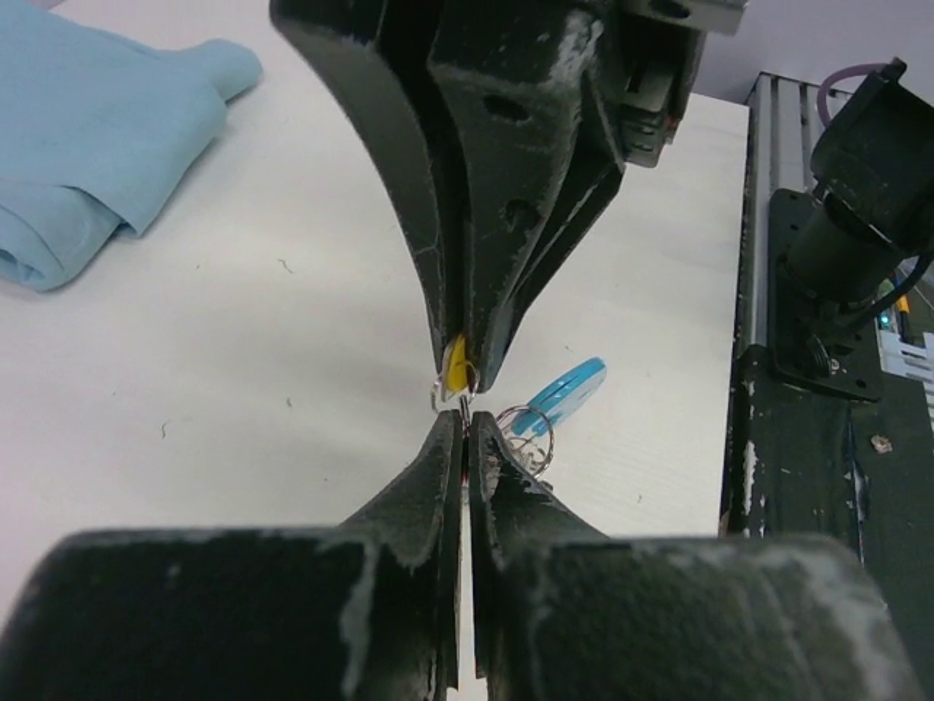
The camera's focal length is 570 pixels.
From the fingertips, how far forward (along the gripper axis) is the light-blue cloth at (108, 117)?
12.1in
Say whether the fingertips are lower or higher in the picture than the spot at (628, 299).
lower
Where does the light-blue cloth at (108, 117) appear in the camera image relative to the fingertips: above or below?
above
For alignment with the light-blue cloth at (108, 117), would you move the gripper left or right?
left
